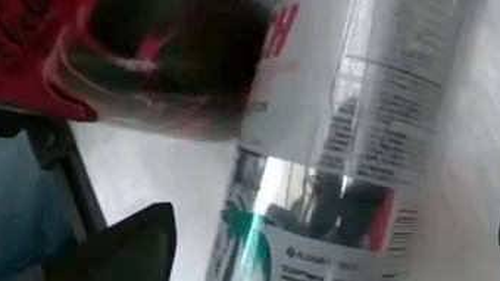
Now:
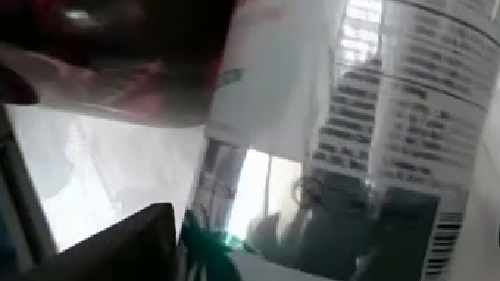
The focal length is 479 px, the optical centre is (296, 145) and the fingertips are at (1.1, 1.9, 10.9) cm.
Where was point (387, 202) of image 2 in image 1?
[365, 193]
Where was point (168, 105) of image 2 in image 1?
[209, 126]
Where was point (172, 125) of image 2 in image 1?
[211, 140]
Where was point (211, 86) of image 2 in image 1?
[241, 113]
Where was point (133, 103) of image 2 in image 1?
[187, 125]
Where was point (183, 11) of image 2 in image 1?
[228, 61]
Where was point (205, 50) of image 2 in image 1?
[237, 87]
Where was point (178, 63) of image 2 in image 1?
[216, 97]
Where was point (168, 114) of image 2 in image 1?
[209, 132]
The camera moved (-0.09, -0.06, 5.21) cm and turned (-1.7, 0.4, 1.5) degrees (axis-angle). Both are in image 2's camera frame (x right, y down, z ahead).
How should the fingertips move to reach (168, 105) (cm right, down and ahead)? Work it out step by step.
Same point in image 1: (209, 126)
Lens distortion: small
Without the rotation = (209, 126) rotated by (1.7, -0.4, -1.5) degrees = (205, 114)
Disparity in x = 205 - 168 = 37 px
Pixels from centre = 205 - 296 = -91 px
Depth = (focal length × move right - pixels from centre × move ahead) / disparity = (479 × (-0.09) - (-91) × 5.21) / 37 = (-43.11 - (-474.11)) / 37 = 431 / 37 = 11.6 cm
Right of the camera = (x - centre x) × depth / focal length = (168 - 296) × 11.6 / 479 = -3.1 cm
Down from the camera = (y - centre y) × depth / focal length = (105 - 145) × 11.6 / 479 = -1.0 cm
Offset = (right, down, depth) - fingertips = (-3.1, -1.0, 11.6) - (1.1, 1.9, 10.9) = (-4.2, -2.9, 0.7) cm
Would closing now pinch that exact spot? no
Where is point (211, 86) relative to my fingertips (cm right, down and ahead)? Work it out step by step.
Same point in image 1: (241, 113)
Lens distortion: small
Without the rotation = (241, 113) rotated by (1.7, -0.4, -1.5) degrees = (236, 100)
Disparity in x = 236 - 211 = 25 px
Pixels from centre = 236 - 296 = -60 px
Depth = (focal length × move right - pixels from centre × move ahead) / disparity = (479 × (-0.09) - (-60) × 5.21) / 25 = (-43.11 - (-312.6)) / 25 = 269.49 / 25 = 10.8 cm
Right of the camera = (x - centre x) × depth / focal length = (211 - 296) × 10.8 / 479 = -1.9 cm
Down from the camera = (y - centre y) × depth / focal length = (86 - 145) × 10.8 / 479 = -1.3 cm
Offset = (right, down, depth) - fingertips = (-1.9, -1.3, 10.8) - (1.1, 1.9, 10.9) = (-3.0, -3.2, -0.1) cm
Would closing now pinch that exact spot? no
